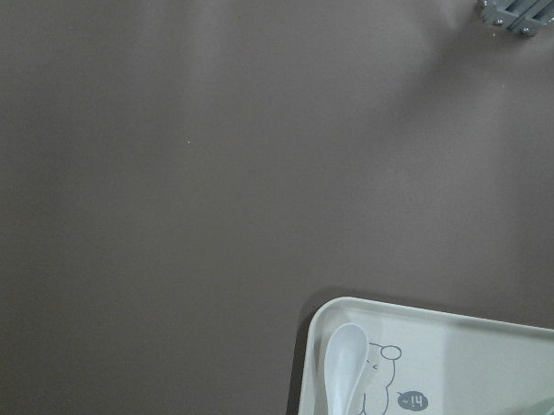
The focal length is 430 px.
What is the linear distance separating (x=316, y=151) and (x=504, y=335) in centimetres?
24.8

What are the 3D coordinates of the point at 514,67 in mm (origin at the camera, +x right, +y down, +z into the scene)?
(264, -156, 478)

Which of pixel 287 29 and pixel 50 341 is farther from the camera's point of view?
pixel 287 29

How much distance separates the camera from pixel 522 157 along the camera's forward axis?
453mm

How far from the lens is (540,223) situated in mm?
440

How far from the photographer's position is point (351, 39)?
44.5 cm

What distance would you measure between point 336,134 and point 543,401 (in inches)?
11.55

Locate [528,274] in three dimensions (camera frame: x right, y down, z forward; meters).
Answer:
(0.249, 0.067, 0.424)

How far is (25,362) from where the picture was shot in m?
0.322

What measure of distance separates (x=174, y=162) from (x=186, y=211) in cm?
4.7

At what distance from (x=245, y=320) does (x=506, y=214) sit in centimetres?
28.3

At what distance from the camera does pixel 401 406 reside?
0.370m

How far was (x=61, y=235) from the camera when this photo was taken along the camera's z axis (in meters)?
0.348

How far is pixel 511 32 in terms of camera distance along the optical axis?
1.602 feet

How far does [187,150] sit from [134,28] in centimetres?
12.8

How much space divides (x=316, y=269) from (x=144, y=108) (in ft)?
0.695

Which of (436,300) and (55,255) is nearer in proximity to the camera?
(55,255)

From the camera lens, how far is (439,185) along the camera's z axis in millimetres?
427

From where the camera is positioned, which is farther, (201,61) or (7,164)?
(201,61)

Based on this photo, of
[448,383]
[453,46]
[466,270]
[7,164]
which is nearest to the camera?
[7,164]

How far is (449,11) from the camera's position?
1.567 ft

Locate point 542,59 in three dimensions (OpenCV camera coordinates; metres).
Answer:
(0.301, -0.169, 0.489)

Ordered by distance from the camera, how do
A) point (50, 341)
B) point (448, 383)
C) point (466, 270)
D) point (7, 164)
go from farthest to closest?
1. point (466, 270)
2. point (448, 383)
3. point (7, 164)
4. point (50, 341)
